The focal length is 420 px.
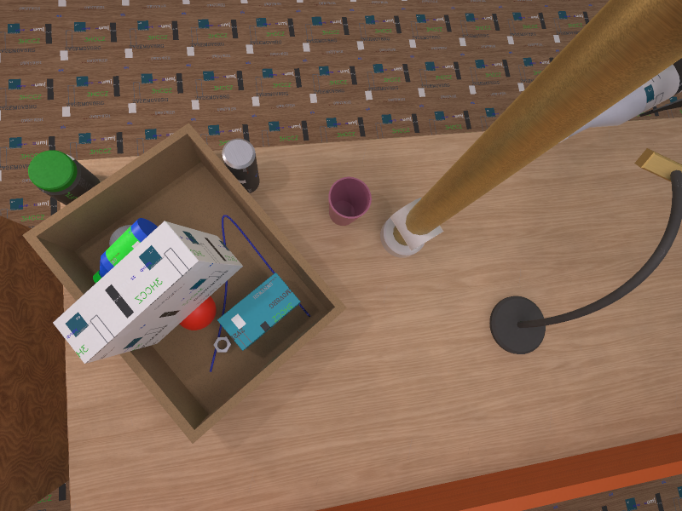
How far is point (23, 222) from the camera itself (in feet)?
4.620

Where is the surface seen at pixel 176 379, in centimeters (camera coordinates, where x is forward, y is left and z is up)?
(70.4, 27.9, -21.0)

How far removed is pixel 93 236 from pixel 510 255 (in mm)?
796

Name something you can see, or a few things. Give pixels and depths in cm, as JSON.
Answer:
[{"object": "jar", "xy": [60, 175], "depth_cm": 65.1}, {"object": "cup", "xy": [348, 200], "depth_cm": 81.4}, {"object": "can", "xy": [242, 163], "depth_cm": 67.1}, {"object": "box", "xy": [147, 292], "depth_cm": 50.8}]

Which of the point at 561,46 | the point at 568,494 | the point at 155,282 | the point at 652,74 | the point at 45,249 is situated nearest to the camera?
the point at 652,74

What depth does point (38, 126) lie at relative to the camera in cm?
147.2

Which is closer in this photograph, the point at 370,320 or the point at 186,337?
the point at 186,337

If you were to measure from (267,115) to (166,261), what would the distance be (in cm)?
122.1

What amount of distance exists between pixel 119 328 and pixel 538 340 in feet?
2.376

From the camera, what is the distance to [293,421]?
0.738 meters

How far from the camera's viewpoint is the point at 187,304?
622 mm

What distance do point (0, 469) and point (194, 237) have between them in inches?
32.36

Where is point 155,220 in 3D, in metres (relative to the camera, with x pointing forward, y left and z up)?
(0.764, 0.341, 0.065)

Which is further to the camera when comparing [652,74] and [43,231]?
[43,231]

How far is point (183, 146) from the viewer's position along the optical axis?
2.313ft

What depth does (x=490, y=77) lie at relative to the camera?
1.766 m

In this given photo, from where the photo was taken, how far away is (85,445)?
0.687 meters

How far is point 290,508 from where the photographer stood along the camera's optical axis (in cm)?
71.2
